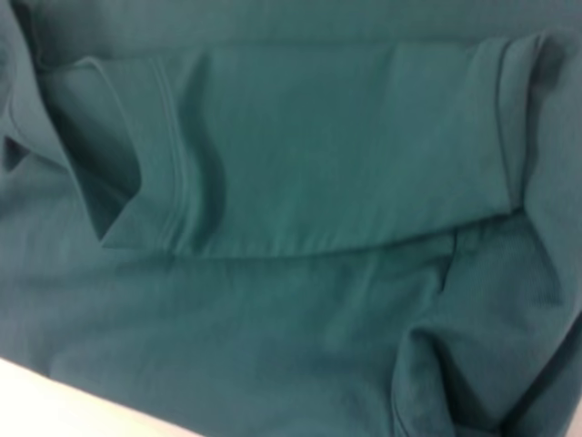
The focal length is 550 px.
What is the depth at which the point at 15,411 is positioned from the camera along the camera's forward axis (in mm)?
311

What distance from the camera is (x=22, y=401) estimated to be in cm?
31.0

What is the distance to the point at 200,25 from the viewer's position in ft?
0.978

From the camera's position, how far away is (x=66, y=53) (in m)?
0.338

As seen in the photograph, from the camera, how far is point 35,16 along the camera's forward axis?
0.348m

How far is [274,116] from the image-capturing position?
10.36 inches

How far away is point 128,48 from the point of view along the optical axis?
1.043ft
